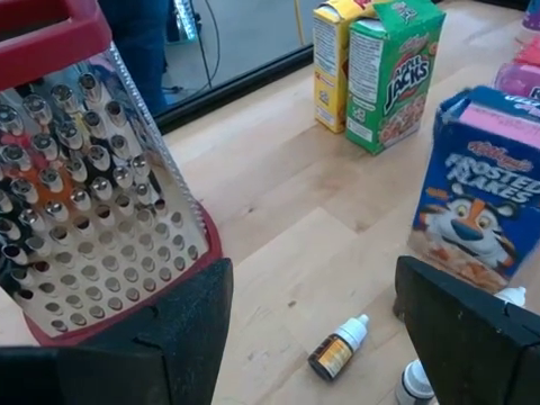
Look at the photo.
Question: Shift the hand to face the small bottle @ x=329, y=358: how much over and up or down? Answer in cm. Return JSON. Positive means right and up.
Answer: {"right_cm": 2.0, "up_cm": -10.4}

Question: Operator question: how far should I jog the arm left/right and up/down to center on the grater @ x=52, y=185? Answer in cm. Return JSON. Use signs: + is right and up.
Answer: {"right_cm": -12.5, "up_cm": 0.3}

